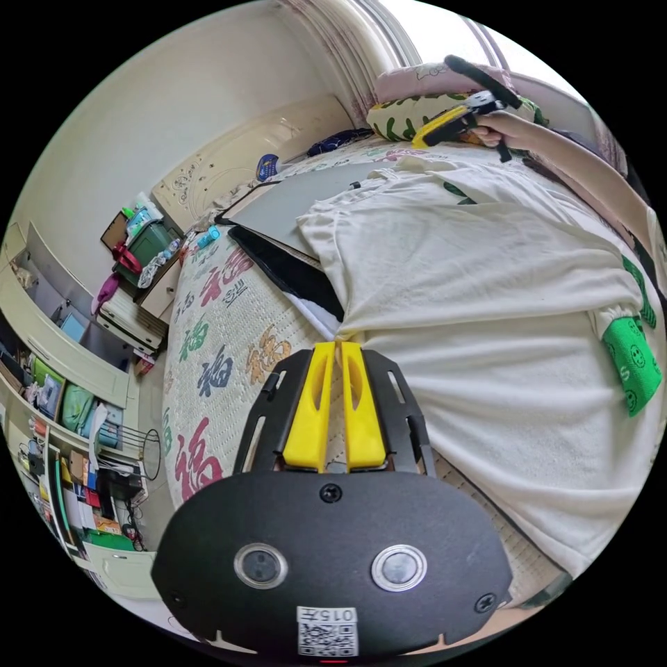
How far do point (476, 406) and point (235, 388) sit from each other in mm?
290

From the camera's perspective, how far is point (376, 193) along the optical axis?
0.38 meters

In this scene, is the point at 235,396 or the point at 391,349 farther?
the point at 235,396

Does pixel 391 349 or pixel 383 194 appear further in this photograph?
pixel 383 194

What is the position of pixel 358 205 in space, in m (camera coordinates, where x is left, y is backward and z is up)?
(-0.051, -0.371, 0.297)

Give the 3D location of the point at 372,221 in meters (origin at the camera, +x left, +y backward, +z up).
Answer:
(-0.066, -0.313, 0.213)

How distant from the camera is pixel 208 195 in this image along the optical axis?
134.9 centimetres

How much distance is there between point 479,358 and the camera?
148 millimetres

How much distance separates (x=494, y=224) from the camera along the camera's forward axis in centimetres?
20.8

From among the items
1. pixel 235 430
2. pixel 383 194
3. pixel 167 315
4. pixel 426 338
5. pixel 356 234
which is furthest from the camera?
pixel 167 315

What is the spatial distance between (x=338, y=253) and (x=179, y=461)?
1.436ft

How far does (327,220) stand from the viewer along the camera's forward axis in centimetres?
37.9

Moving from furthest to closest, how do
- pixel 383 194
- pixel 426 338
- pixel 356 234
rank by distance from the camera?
pixel 383 194, pixel 356 234, pixel 426 338

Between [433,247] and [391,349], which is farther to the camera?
[433,247]

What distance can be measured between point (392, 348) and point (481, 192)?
0.38 m

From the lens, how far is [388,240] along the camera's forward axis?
26.9 centimetres

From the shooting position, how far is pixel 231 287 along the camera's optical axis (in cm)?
42.8

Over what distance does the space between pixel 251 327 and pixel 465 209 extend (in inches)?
16.57

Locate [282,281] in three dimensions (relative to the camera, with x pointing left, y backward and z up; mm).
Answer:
(91, -318, 99)

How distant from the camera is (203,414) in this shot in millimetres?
256

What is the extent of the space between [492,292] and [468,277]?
0.108 ft

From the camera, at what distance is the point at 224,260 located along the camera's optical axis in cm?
58.0

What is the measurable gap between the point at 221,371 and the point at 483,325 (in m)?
0.36
